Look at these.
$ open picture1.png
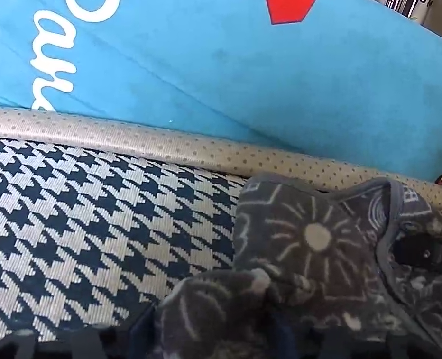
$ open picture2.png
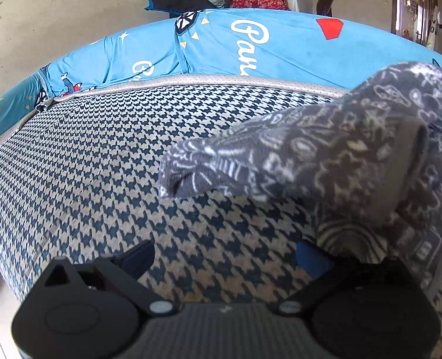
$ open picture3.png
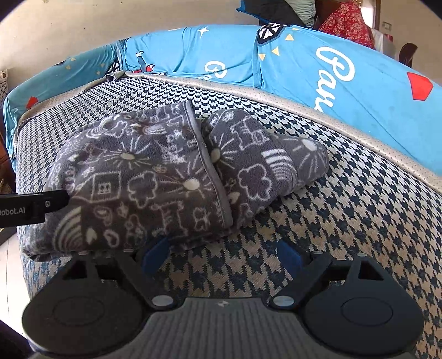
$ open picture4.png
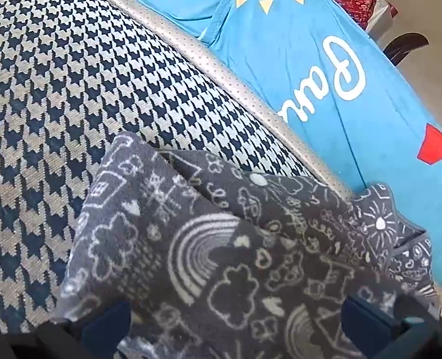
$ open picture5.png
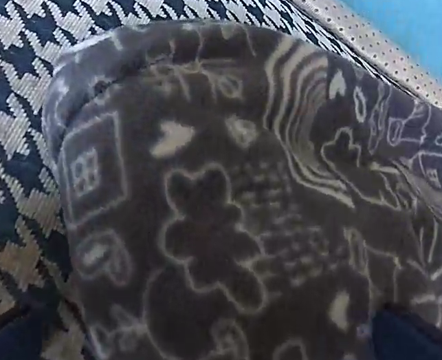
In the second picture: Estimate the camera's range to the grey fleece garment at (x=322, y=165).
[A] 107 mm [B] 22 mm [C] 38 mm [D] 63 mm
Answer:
A
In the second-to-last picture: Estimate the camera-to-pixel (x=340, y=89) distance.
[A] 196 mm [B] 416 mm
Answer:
B
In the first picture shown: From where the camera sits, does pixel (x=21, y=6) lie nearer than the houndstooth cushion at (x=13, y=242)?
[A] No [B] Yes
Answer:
A
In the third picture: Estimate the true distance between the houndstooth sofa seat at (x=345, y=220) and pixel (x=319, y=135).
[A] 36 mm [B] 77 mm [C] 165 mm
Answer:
C
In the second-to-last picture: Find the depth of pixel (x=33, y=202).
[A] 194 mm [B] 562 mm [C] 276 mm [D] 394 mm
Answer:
A
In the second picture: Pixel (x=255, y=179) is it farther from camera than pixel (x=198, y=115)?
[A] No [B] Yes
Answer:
A
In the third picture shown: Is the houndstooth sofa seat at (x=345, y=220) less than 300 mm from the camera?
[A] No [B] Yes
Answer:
B
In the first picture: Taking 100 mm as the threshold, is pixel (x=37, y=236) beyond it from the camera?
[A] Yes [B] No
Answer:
A
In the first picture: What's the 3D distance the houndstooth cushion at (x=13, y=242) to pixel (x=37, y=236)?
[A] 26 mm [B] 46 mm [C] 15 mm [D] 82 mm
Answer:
C
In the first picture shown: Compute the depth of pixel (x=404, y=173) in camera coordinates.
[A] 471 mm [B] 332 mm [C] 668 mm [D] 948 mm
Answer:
B
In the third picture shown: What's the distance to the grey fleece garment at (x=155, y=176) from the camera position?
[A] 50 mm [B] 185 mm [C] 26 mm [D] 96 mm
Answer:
B
